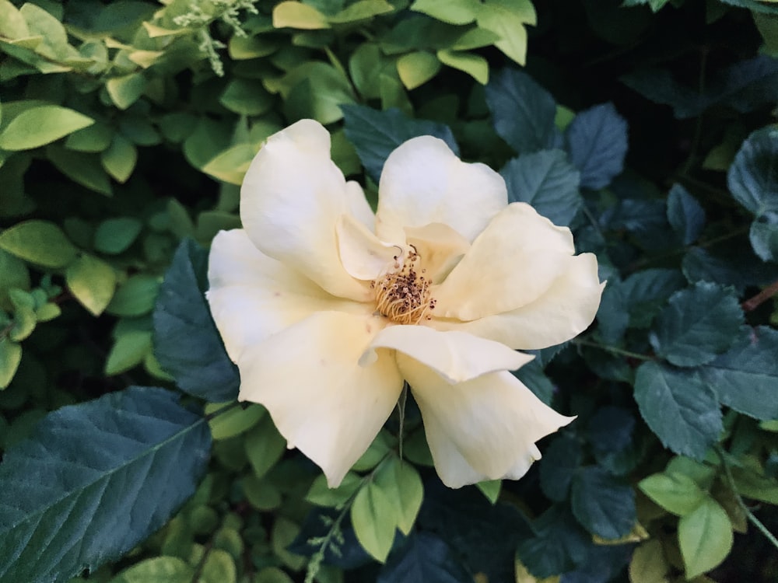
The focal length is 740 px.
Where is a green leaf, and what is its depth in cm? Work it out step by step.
Location: (192, 329)
Endpoints: (178, 247), (206, 399)
Size in pixels = sqrt((206 - 178)**2 + (399 - 247)**2) = 155 px
Physical size ~ 4.2 cm
Distance = focal length * physical size / size in pixels = 740 * 4.2 / 155 = 20.1 cm
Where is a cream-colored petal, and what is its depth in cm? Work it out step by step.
Location: (299, 207)
Endpoints: (279, 132), (332, 294)
Size in pixels = sqrt((332 - 279)**2 + (294 - 132)**2) = 170 px
Physical size ~ 3.7 cm
Distance = focal length * physical size / size in pixels = 740 * 3.7 / 170 = 16.1 cm
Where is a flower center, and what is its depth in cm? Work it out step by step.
Location: (404, 291)
Endpoints: (405, 323), (411, 246)
Size in pixels = sqrt((411 - 405)**2 + (323 - 246)**2) = 77 px
Physical size ~ 1.9 cm
Distance = focal length * physical size / size in pixels = 740 * 1.9 / 77 = 18.3 cm
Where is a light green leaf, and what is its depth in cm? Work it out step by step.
Location: (374, 521)
Endpoints: (368, 483), (380, 562)
Size in pixels = sqrt((380 - 368)**2 + (562 - 483)**2) = 80 px
Physical size ~ 2.2 cm
Distance = focal length * physical size / size in pixels = 740 * 2.2 / 80 = 20.4 cm
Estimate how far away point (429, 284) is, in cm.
18.0
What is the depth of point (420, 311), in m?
0.176
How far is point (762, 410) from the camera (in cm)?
19.9
